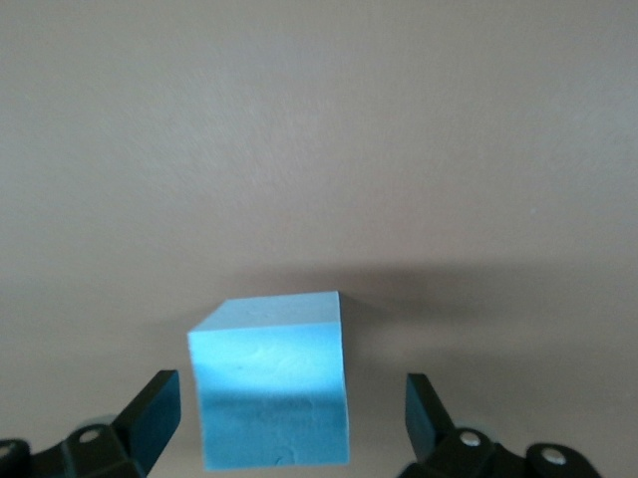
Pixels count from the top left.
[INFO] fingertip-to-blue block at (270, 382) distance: 2.1 centimetres
